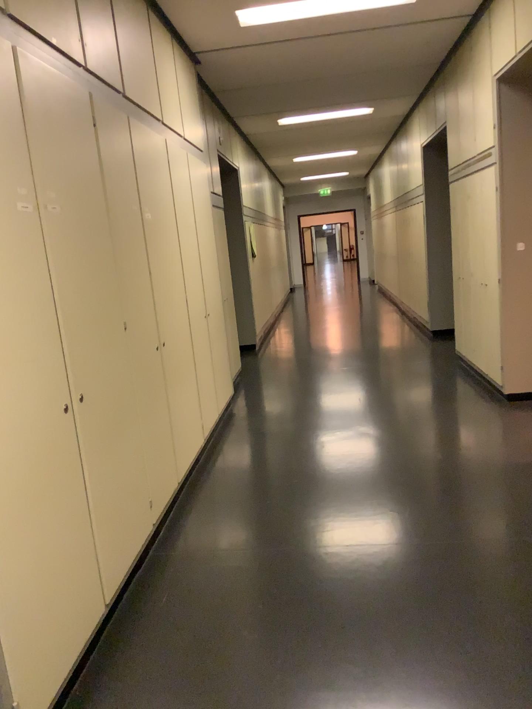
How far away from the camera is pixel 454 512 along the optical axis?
2.94m

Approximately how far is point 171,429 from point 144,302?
792 millimetres

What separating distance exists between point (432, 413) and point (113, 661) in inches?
121

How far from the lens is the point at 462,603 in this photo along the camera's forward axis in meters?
2.24

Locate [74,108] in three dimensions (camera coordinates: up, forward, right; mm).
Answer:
(948, 2328, -754)

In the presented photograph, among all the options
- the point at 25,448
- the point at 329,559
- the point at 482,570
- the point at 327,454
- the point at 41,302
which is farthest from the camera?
the point at 327,454

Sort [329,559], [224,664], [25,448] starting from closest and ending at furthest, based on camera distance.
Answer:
1. [25,448]
2. [224,664]
3. [329,559]

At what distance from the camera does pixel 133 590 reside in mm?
2539

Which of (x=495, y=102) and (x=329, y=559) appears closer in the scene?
(x=329, y=559)

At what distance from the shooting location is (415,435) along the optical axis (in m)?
4.09

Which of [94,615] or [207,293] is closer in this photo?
[94,615]

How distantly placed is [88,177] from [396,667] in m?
2.17

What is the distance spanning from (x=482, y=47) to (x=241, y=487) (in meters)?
3.68

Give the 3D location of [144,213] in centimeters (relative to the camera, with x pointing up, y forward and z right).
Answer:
(71, 313, -64)

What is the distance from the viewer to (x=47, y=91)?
2102 millimetres

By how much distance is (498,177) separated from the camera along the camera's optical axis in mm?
4238

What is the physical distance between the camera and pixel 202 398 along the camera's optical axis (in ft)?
13.9

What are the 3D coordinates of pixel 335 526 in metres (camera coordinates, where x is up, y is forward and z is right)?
(-0.90, 2.94, 0.35)

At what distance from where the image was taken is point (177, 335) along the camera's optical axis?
355 cm

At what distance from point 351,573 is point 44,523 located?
1.33 metres

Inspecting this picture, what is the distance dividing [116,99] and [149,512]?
2.02 m

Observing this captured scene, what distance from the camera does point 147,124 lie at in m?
3.34

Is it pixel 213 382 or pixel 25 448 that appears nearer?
pixel 25 448
